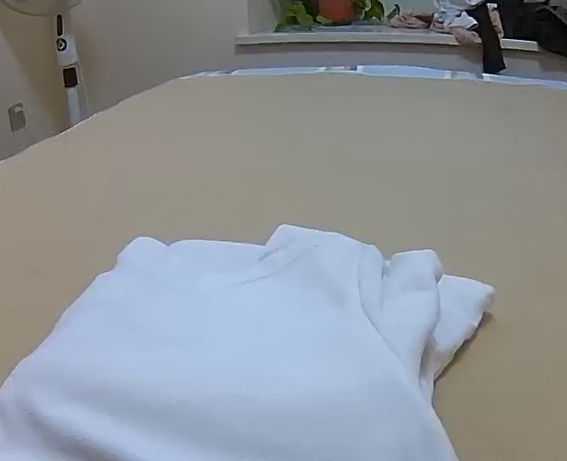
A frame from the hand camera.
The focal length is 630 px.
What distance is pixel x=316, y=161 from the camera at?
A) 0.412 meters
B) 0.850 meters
B
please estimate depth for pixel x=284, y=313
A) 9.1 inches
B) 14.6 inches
B
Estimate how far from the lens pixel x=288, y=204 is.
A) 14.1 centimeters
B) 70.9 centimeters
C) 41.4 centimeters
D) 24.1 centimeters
B
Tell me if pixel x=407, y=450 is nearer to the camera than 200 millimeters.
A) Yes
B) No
B
